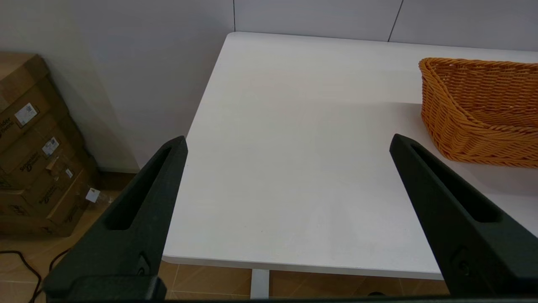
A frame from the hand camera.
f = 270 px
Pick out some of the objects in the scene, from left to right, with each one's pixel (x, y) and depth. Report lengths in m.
brown cardboard box: [19, 118]; 0.737 m
brown cardboard box: [25, 160]; 0.775 m
brown cardboard box: [38, 200]; 0.842 m
brown cardboard box: [62, 220]; 0.951 m
brown wicker basket: [476, 111]; 0.476 m

